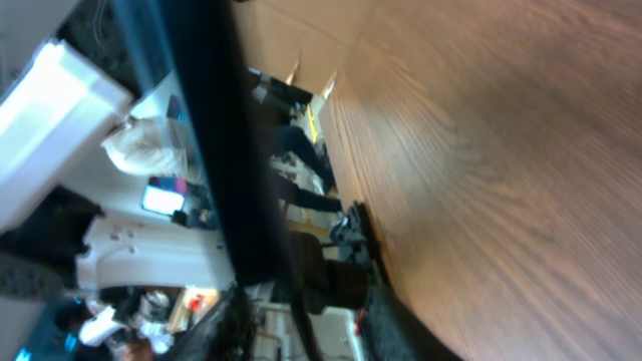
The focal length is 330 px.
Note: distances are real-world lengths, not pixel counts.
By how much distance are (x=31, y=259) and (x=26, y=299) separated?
0.048 meters

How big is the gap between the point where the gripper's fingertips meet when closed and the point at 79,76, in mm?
207

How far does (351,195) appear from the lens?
0.600m

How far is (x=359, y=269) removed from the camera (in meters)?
0.446

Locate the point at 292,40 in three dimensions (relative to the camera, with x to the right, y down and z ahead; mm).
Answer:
(-60, -326, 765)

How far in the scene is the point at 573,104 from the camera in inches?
11.46

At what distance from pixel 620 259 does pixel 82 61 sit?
0.385m

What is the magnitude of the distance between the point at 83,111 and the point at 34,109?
29mm

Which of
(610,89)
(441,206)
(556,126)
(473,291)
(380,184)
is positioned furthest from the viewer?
(380,184)

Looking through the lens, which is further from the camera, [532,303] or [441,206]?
[441,206]

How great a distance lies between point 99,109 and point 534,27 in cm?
42.1

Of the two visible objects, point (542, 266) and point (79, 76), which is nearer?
point (79, 76)

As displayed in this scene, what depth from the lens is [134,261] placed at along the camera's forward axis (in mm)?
325

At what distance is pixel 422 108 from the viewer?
0.483 meters

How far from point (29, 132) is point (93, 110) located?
49mm

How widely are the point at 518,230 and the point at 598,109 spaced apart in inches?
4.78

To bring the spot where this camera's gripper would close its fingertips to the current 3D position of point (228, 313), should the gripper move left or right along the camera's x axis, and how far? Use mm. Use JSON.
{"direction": "left", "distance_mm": 19}

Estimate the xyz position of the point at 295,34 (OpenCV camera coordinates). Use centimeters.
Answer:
(-5.3, -33.7, 75.8)

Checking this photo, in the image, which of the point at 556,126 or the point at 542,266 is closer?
the point at 542,266

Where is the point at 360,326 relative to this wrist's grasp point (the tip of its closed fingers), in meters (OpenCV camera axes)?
(0.055, 0.155, 0.322)

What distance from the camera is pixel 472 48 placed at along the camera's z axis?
0.423m

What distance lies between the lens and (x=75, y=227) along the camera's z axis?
0.312m

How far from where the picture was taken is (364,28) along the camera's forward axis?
0.759 meters

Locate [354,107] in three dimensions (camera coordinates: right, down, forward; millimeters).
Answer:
(78, -151, 690)

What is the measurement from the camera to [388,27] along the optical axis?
2.138 feet

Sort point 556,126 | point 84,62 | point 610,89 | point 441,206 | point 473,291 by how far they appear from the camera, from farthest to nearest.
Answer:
point 441,206, point 473,291, point 556,126, point 610,89, point 84,62

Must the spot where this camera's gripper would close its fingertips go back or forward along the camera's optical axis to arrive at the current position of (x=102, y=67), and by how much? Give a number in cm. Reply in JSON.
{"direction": "forward", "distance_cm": 10.4}
